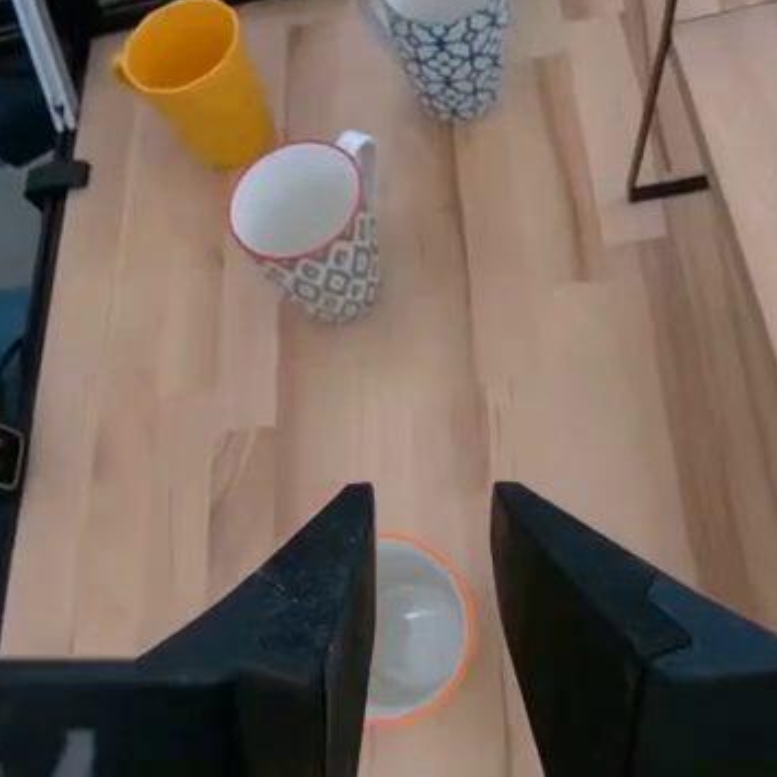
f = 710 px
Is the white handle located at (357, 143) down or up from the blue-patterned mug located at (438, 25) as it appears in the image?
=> Down.
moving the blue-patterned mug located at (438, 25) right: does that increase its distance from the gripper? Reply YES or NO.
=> YES.
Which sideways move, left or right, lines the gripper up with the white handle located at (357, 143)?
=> Left.
